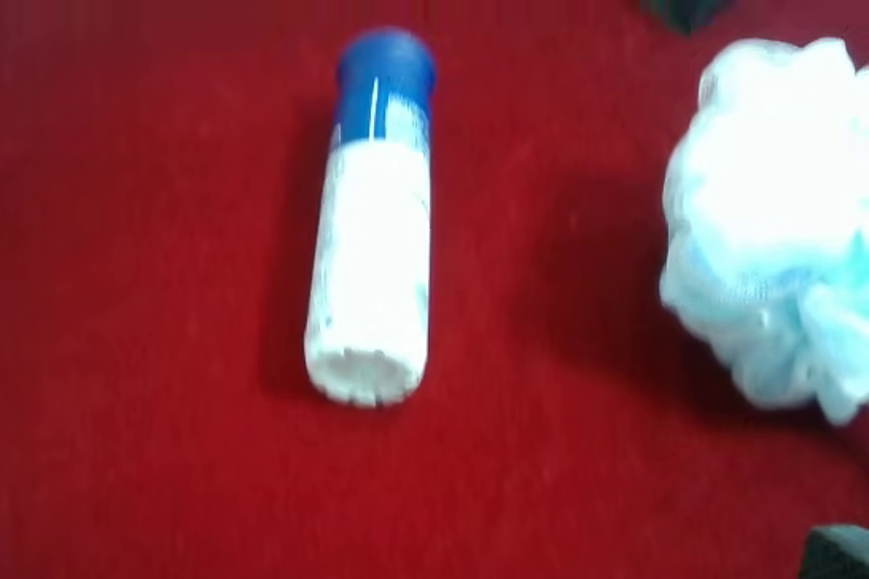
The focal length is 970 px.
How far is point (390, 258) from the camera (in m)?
0.394
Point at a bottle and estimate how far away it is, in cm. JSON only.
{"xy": [370, 231], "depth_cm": 39.9}
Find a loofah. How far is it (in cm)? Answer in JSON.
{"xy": [780, 223], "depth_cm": 35.2}
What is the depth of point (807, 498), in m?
0.399
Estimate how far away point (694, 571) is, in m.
0.381
